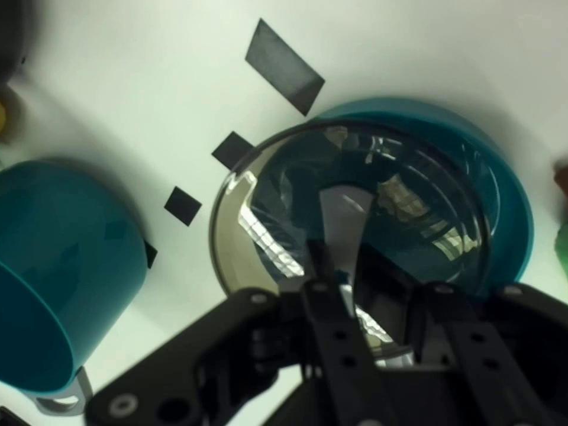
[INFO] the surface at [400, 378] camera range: 3.7 inches
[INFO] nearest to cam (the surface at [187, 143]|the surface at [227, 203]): the surface at [227, 203]
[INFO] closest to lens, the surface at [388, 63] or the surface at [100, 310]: the surface at [388, 63]
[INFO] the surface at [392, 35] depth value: 6.6 inches
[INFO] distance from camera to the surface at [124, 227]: 9.7 inches
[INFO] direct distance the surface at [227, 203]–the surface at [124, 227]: 3.8 inches
